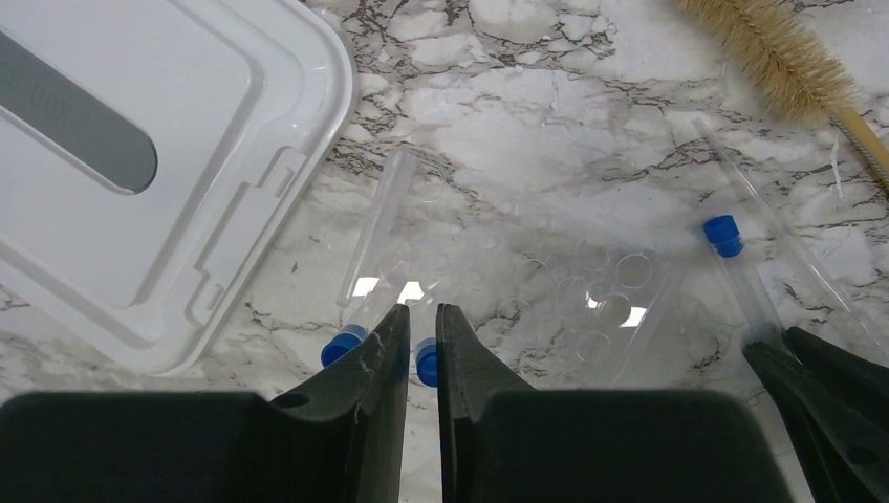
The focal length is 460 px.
Which half of the frame is the worse place to drop a tool that must not touch the lid seen at column 177, row 104, left or right? Left.
Cutting the photo along a vertical line between the brush seen at column 801, row 79 and the lid seen at column 177, row 104, which half, left or right, would the lid seen at column 177, row 104 end up in? Left.
If this photo were placed immediately to the left of another photo, would the brush seen at column 801, row 79 be closer to the join than to this photo's outer edge? Yes.
